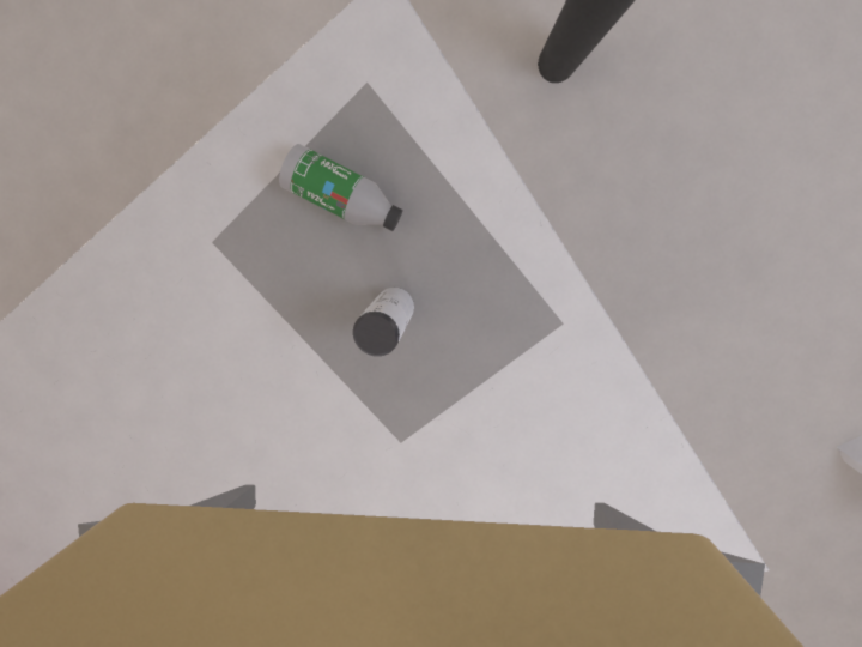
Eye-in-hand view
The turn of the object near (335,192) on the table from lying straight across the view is 26°.
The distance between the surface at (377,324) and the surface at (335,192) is 0.169 m.
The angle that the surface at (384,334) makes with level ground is 0°.
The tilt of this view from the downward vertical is 17°.
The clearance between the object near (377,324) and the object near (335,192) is 0.077 m.
